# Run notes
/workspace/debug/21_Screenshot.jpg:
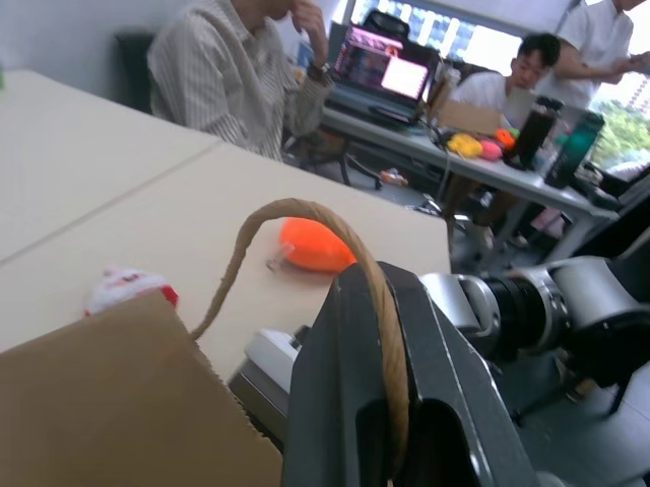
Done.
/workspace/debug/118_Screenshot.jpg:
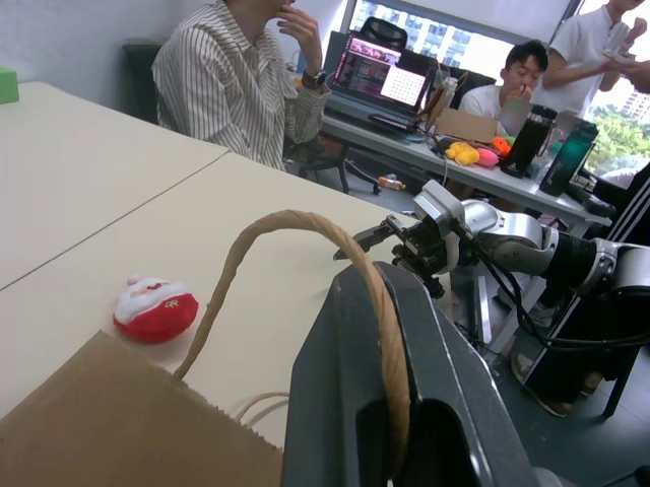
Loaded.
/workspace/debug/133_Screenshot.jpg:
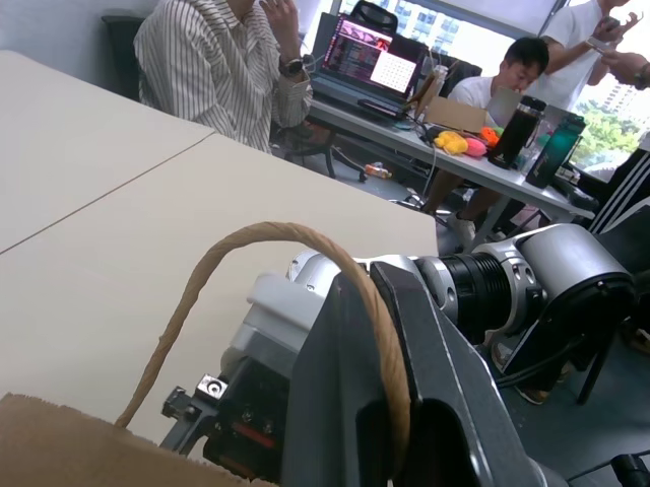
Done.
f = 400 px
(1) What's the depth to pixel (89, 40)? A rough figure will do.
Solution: 90 centimeters
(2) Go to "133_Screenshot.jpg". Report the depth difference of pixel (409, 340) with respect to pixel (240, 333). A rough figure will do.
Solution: -8 centimeters
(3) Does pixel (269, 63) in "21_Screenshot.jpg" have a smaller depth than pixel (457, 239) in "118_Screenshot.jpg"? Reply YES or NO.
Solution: NO
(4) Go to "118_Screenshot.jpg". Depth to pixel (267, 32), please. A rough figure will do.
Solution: 109 centimeters
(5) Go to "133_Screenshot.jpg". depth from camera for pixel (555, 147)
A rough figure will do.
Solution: 118 centimeters
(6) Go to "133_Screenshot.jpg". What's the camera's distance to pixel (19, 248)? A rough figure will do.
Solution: 34 centimeters
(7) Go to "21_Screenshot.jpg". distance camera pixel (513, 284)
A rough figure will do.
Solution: 29 centimeters
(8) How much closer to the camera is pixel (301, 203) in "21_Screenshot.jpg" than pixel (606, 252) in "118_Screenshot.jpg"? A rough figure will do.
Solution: 35 centimeters
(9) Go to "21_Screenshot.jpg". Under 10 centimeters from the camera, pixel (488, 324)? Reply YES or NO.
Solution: NO
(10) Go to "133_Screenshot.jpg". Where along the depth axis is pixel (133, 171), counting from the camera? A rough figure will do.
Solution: 51 centimeters
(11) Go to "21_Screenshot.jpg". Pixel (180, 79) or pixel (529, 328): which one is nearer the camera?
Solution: pixel (529, 328)
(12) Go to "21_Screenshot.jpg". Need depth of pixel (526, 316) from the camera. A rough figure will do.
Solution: 29 centimeters
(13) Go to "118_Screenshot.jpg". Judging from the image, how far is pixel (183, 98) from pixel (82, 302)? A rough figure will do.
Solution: 76 centimeters
